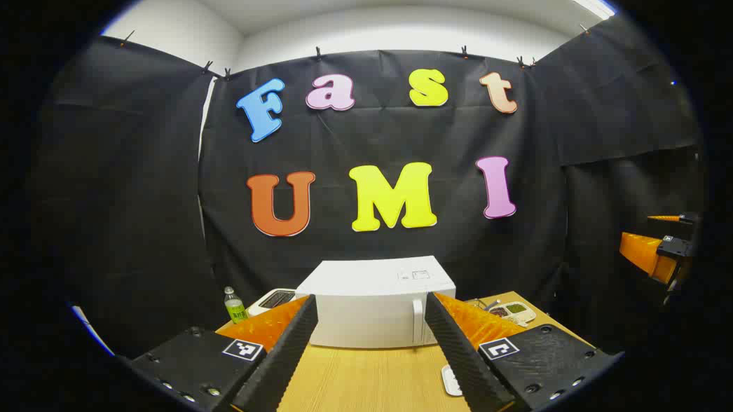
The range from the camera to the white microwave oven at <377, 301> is 472 mm.
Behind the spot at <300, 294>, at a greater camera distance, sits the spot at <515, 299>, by 146 mm.
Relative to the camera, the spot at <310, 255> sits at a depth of 855 mm.
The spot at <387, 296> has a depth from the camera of 471 mm.
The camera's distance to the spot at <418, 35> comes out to 843 mm.
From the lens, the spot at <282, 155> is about 863 mm away.
